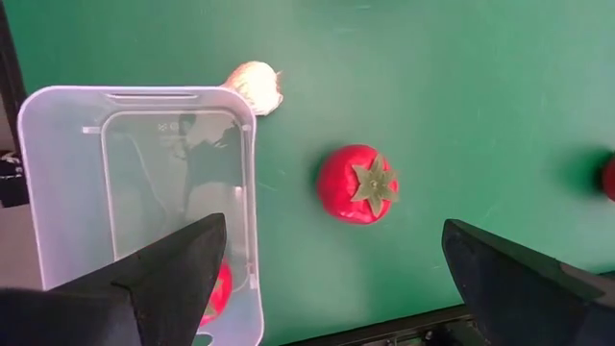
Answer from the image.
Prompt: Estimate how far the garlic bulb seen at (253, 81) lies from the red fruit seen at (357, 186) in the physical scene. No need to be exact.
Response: Approximately 12 centimeters

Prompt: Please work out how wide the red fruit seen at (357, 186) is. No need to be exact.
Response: Approximately 7 centimeters

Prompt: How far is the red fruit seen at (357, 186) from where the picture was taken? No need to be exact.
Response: Approximately 25 centimeters

